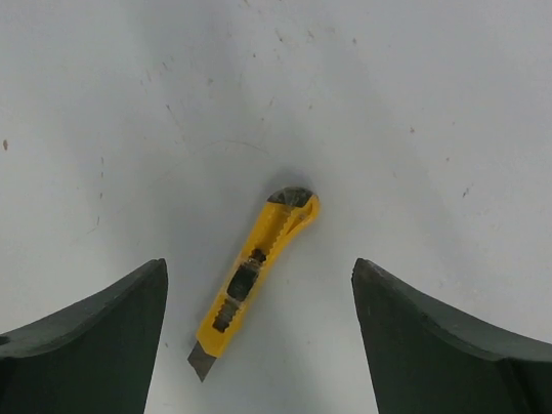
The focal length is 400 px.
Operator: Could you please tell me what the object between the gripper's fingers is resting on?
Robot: A pale, marked flat surface
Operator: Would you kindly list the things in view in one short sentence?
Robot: A yellow utility knife, two dark gripper fingers and a pale, marked surface are in view.
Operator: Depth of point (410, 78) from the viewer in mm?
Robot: 252
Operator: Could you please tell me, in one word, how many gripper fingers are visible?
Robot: Two
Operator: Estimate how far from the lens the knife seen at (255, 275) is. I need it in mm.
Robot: 256
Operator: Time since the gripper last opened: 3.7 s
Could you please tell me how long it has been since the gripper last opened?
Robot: 3.7 seconds
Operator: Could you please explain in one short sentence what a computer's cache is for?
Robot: A cache keeps frequently used data close at hand so it can be accessed more quickly.
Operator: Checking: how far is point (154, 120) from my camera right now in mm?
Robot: 291
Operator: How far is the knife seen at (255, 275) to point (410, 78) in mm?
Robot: 156
